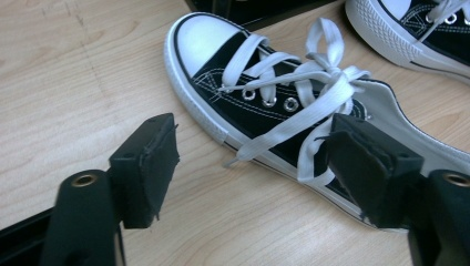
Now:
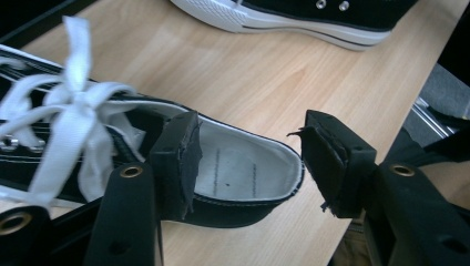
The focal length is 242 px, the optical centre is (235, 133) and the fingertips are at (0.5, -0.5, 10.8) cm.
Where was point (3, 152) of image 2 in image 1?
[243, 100]
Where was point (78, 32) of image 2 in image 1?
[333, 29]
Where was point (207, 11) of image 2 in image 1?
[386, 41]
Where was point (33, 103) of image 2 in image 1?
[275, 71]
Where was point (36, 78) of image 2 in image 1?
[284, 54]
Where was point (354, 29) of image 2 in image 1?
out of view
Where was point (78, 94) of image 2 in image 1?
[337, 69]
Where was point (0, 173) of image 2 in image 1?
[235, 115]
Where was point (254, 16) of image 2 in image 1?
[428, 54]
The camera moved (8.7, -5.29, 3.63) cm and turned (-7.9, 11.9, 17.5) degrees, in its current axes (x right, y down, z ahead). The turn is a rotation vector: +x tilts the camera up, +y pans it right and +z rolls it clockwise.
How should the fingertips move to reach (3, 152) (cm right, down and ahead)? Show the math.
Match in image 1: (243, 100)
Lens distortion: small
With the camera's turn undone = (243, 100) rotated by (7.9, -11.9, -17.5) degrees = (176, 71)
Parallax in x = 176 - 3 = 173 px
Pixels from centre = 176 - 235 = -59 px
Depth = (focal length × move right - pixels from centre × move ahead) / parallax = (242 × 8.7 - (-59) × 3.63) / 173 = (2105.4 - (-214.17)) / 173 = 2319.57 / 173 = 13.4 cm
Right of the camera ≈ -13.0 cm
Down from the camera ≈ 1.1 cm
Offset = (right, down, depth) - fingertips = (-13.0, 1.1, 13.4) - (0.5, -0.5, 10.8) = (-13.5, 1.6, 2.6) cm
If I closed now, would that point be between the fingertips? no
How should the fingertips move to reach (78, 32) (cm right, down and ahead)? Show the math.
Match in image 1: (333, 29)
Lens distortion: small
With the camera's turn undone = (333, 29) rotated by (7.9, -11.9, -17.5) degrees = (243, -25)
Parallax in x = 243 - 78 = 165 px
Pixels from centre = 243 - 235 = 8 px
Depth = (focal length × move right - pixels from centre × move ahead) / parallax = (242 × 8.7 - 8 × 3.63) / 165 = (2105.4 - 29.04) / 165 = 2076.36 / 165 = 12.6 cm
Right of the camera = (x - centre x) × depth / focal length = (78 - 235) × 12.6 / 242 = -8.2 cm
Down from the camera = (y - centre y) × depth / focal length = (32 - 133) × 12.6 / 242 = -5.3 cm
Offset = (right, down, depth) - fingertips = (-8.2, -5.3, 12.6) - (0.5, -0.5, 10.8) = (-8.7, -4.8, 1.8) cm
If I closed now, would that point be between the fingertips? no
